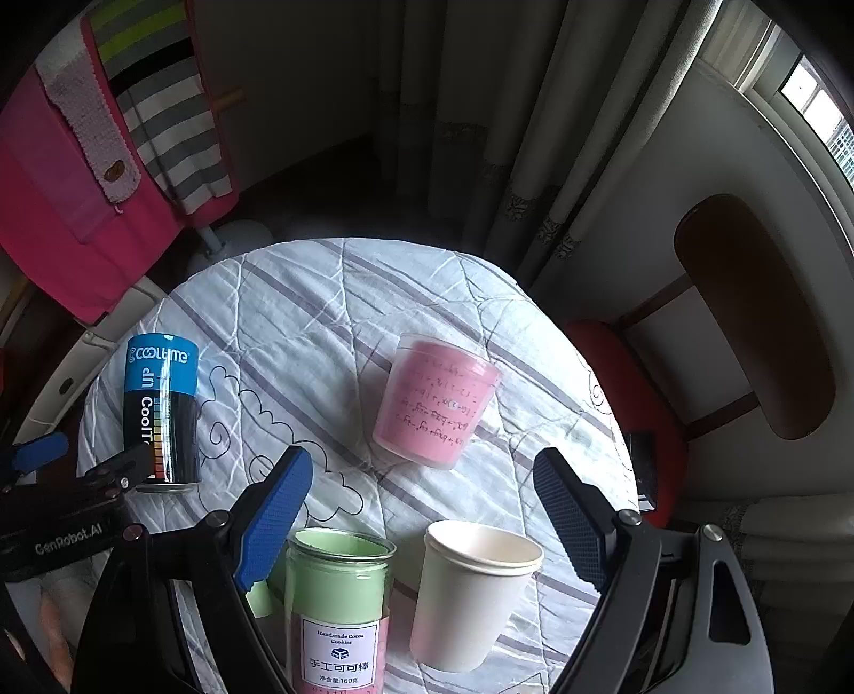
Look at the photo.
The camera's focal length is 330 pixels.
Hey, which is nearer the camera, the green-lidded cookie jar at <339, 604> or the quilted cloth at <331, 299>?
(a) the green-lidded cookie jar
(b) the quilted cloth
(a)
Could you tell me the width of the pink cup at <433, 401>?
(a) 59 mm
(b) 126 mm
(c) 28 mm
(a)
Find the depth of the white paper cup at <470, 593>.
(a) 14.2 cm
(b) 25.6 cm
(a)
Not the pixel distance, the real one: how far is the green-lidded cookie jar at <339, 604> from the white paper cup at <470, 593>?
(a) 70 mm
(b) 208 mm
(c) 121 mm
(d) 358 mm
(a)
